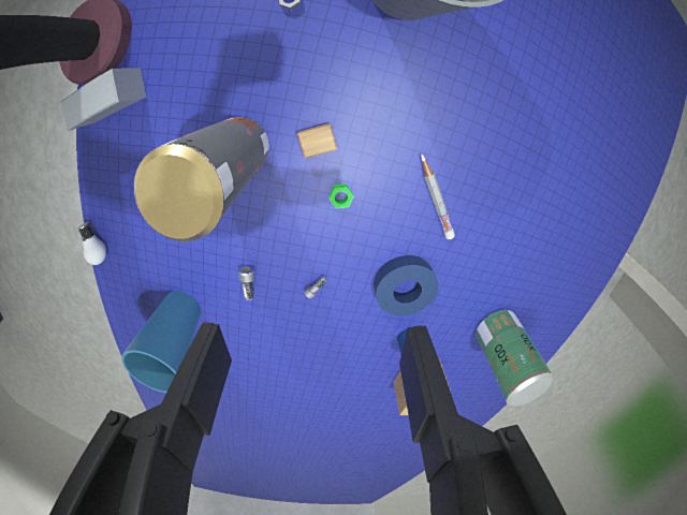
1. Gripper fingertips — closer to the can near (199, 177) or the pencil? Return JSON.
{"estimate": "can"}
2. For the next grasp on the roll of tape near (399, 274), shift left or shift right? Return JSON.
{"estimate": "right"}
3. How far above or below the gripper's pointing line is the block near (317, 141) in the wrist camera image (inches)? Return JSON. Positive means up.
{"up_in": 1.9}
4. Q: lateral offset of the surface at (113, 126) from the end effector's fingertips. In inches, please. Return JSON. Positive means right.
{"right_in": -8.5}
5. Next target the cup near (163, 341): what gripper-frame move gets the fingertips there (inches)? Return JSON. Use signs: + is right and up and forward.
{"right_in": -6.5, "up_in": -4.5, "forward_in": 3.8}
